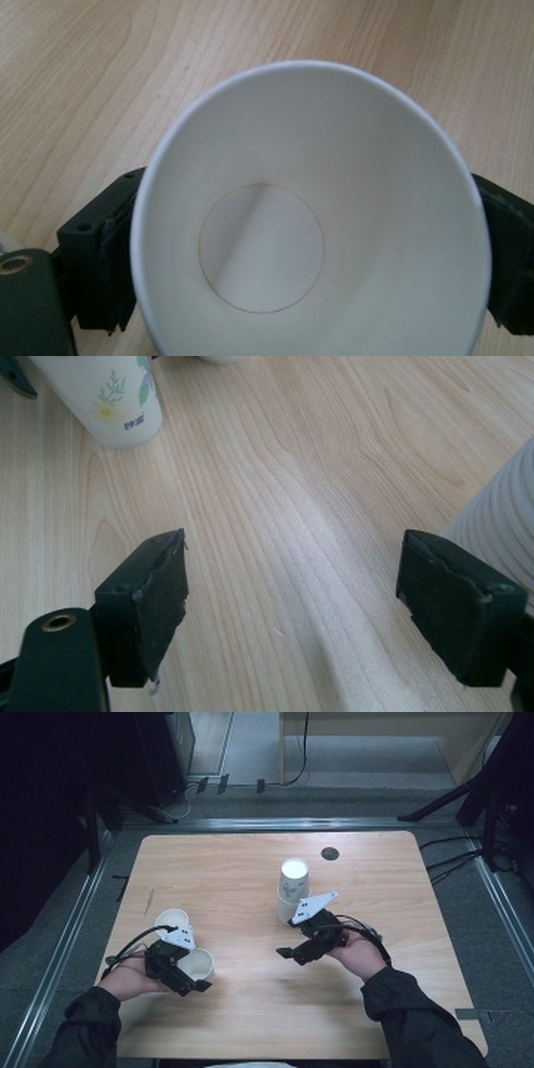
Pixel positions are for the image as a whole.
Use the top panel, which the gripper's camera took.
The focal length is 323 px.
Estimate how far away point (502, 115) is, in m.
0.17
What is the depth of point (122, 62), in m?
0.15
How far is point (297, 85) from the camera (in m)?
0.08
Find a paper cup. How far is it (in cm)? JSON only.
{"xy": [310, 223], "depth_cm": 12.9}
